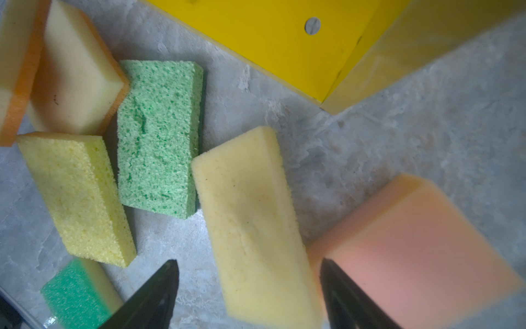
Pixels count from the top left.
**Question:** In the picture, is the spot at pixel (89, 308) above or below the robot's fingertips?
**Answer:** Below

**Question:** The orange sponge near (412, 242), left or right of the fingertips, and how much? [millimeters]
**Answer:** 95 millimeters to the right

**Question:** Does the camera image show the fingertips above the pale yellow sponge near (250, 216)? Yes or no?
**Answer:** No

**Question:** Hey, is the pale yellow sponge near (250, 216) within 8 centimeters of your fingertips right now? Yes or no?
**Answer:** Yes

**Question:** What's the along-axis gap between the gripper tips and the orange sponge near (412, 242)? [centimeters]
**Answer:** 1.3 centimeters

